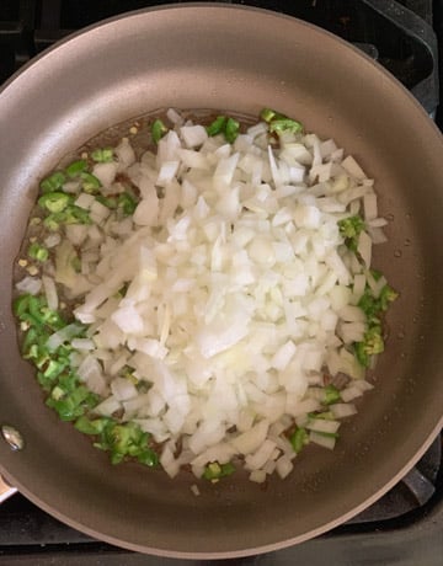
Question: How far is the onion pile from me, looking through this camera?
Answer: about 0.688 meters

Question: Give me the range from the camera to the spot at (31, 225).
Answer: about 0.736 meters

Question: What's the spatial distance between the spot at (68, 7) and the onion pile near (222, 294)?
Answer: about 0.194 meters

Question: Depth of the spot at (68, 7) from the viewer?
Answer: about 0.756 meters

